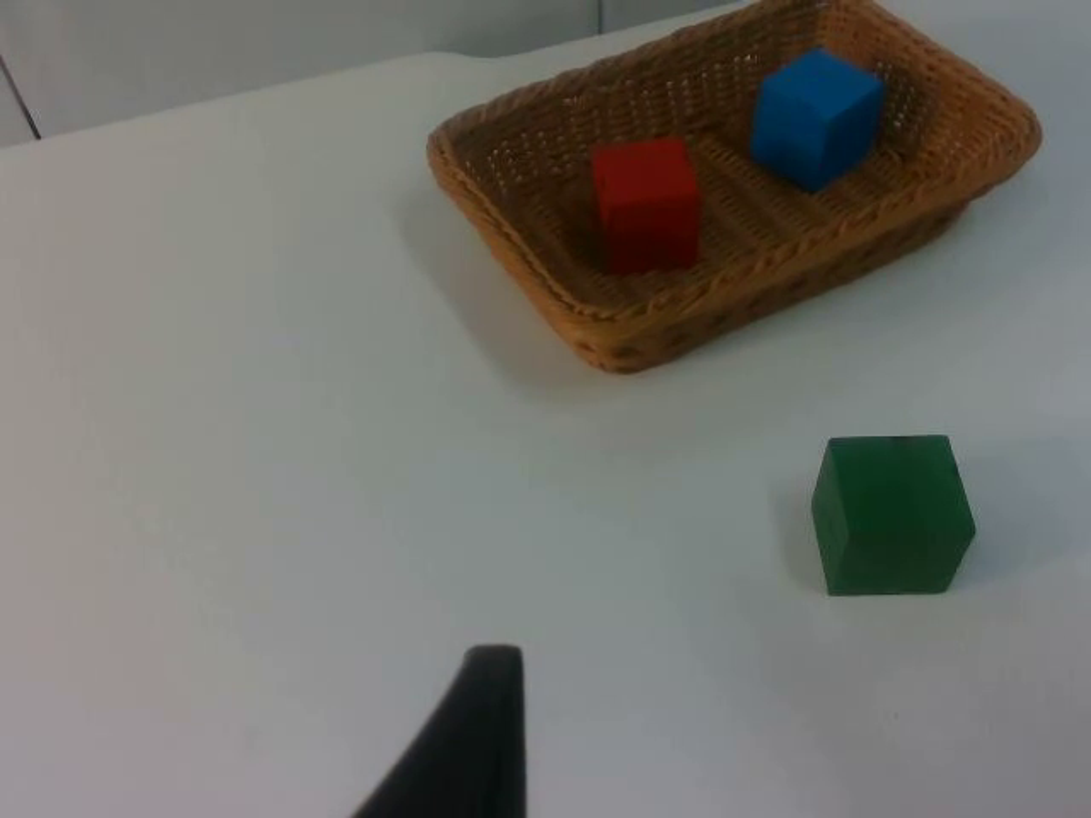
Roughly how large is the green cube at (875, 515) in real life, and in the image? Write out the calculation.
True size ≈ 6.6 cm
Edges: (814, 517), (970, 513)
Apparent size = √((970 − 814)² + (517 − 513)²) = 156 px
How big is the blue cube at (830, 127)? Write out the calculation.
True size ≈ 7.4 cm
Edges: (760, 91), (869, 148)
Apparent size = √((869 − 760)² + (148 − 91)²) = 123 px
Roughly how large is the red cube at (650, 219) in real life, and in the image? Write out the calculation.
True size ≈ 6.6 cm
Edges: (641, 143), (656, 268)
Apparent size = √((656 − 641)² + (268 − 143)²) = 126 px
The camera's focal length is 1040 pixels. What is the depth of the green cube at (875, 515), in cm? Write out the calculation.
Depth = focal length × true size ÷ apparent size = 1040 × 6.6 ÷ 156 = 44.0 cm
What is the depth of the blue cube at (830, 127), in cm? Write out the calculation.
Depth = focal length × true size ÷ apparent size = 1040 × 7.4 ÷ 123 = 62.6 cm
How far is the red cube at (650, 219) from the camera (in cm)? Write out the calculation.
Depth = focal length × true size ÷ apparent size = 1040 × 6.6 ÷ 126 = 54.5 cm
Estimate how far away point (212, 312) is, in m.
0.58
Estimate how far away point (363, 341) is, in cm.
56.0
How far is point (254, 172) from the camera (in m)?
0.66
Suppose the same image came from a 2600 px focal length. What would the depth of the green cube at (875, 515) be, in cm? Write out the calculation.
Depth = focal length × true size ÷ apparent size = 2600 × 6.6 ÷ 156 = 110.0 cm
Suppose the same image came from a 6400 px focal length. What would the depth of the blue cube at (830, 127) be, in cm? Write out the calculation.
Depth = focal length × true size ÷ apparent size = 6400 × 7.4 ÷ 123 = 385.0 cm
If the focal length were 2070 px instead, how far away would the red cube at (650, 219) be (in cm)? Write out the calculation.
Depth = focal length × true size ÷ apparent size = 2070 × 6.6 ÷ 126 = 108.4 cm
